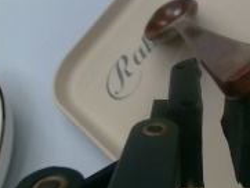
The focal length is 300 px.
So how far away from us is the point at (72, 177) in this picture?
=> 67 mm.
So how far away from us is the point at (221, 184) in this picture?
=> 154 mm.
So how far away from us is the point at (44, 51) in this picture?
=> 294 mm.
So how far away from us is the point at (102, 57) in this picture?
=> 245 mm.
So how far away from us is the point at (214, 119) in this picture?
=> 172 mm.
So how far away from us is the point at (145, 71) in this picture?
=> 216 mm.
